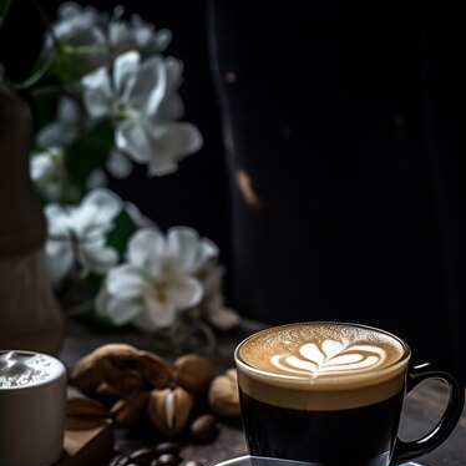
<question>Depth to the black coffee cup at pixel (x=332, y=420), please. Answer in m. Return JSON.</question>
<answer>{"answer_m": 0.68}</answer>
<question>How far is the white flower at pixel (x=143, y=110) from where the picture was taken in m? Return JSON.</question>
<answer>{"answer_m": 0.99}</answer>
<question>From the white flower at pixel (x=143, y=110), how far is the black coffee cup at pixel (x=332, y=420) in m? Return JSON.</question>
<answer>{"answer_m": 0.38}</answer>
